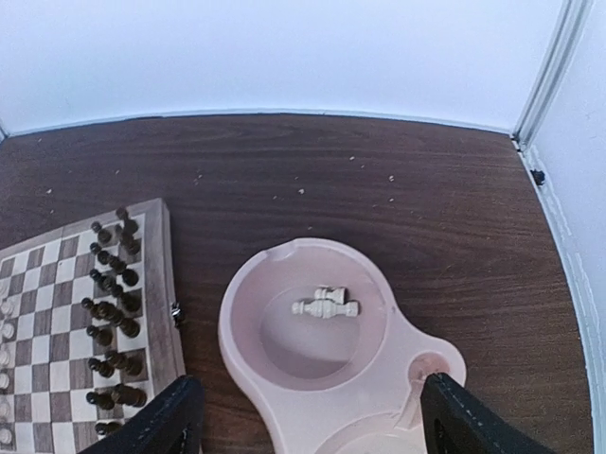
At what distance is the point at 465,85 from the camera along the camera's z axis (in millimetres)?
432

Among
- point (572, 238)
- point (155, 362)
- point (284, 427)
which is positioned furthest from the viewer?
point (572, 238)

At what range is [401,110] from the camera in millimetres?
487

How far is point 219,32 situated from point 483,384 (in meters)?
0.546

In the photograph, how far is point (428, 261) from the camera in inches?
12.55

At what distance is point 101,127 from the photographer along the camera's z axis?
0.498 meters

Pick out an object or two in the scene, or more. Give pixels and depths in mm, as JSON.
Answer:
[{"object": "pink bowl", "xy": [237, 340], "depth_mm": 232}]

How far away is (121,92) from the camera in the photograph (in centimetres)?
48.9

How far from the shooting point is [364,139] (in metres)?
0.436

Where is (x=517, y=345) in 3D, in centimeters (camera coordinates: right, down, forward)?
(20.8, 12.0, 25.6)

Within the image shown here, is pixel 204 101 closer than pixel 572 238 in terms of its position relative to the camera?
No

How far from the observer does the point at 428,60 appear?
410mm

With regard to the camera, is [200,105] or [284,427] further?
[200,105]

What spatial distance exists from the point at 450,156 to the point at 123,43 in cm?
54.4

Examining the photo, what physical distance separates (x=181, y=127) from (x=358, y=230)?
0.329 metres

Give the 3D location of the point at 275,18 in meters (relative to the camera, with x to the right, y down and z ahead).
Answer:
(-0.046, -0.289, 0.385)

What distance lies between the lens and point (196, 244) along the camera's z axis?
338mm

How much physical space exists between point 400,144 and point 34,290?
50.9 centimetres
